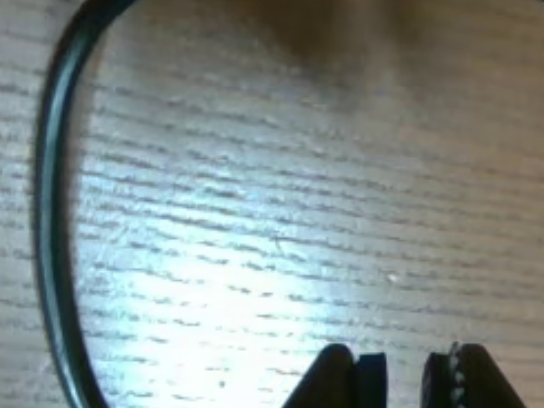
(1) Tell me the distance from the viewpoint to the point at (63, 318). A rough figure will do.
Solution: The point at (63, 318) has a depth from the camera of 14 cm.
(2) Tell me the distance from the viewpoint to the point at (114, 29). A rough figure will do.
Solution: The point at (114, 29) has a depth from the camera of 12 cm.
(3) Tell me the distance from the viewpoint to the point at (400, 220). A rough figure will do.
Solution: The point at (400, 220) has a depth from the camera of 14 cm.
